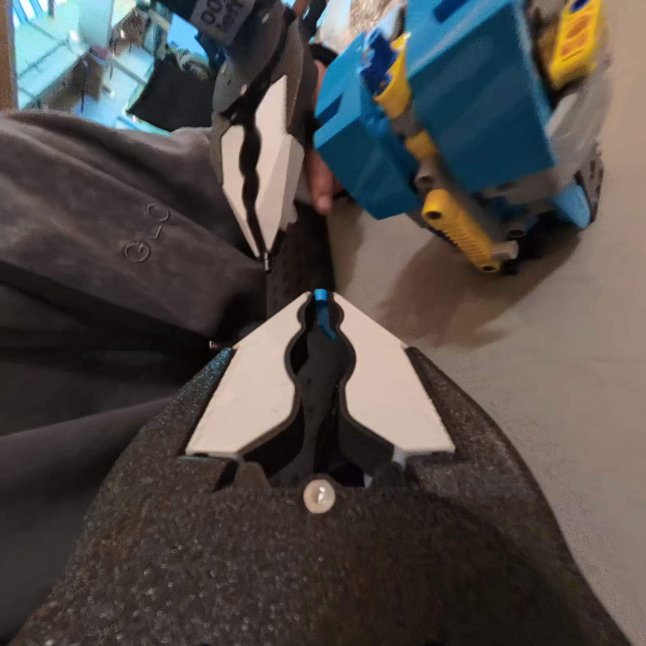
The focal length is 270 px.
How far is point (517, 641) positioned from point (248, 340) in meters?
0.09

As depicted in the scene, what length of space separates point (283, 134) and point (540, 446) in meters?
0.20

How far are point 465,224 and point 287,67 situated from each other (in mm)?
144

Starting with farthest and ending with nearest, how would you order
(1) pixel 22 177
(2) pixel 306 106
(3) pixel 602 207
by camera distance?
1. (1) pixel 22 177
2. (2) pixel 306 106
3. (3) pixel 602 207

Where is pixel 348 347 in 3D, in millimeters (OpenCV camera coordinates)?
(9, 9, 96)

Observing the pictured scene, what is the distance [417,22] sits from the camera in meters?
0.07

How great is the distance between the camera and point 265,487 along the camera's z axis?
56 mm

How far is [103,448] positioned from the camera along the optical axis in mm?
186

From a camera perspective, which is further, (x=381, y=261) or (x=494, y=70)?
(x=381, y=261)

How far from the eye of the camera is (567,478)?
0.347 feet

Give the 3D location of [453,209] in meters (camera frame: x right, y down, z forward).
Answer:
(0.046, -0.040, 0.096)

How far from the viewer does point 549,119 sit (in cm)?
7.8

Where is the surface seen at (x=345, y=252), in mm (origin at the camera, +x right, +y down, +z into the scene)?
(22, -67, 260)

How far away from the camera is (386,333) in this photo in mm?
102

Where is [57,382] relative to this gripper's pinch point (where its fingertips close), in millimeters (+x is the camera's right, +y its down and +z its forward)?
(-197, 60, 50)

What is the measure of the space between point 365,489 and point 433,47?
9.9 centimetres

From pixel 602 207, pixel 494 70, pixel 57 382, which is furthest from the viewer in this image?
pixel 57 382

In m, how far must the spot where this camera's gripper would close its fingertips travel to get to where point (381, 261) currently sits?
0.09

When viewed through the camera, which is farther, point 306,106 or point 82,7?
point 82,7

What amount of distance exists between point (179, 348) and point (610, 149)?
0.33 metres

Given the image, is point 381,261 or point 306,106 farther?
point 381,261

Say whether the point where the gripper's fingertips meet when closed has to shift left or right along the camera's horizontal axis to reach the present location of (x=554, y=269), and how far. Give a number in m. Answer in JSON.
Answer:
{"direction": "right", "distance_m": 0.110}

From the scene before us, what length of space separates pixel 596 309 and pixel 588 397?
3.7cm

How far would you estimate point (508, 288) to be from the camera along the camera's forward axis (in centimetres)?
14.1

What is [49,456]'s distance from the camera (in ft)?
0.56

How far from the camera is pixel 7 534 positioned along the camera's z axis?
0.15 metres

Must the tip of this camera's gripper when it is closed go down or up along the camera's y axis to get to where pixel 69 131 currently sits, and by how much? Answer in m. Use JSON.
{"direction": "up", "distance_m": 0.174}
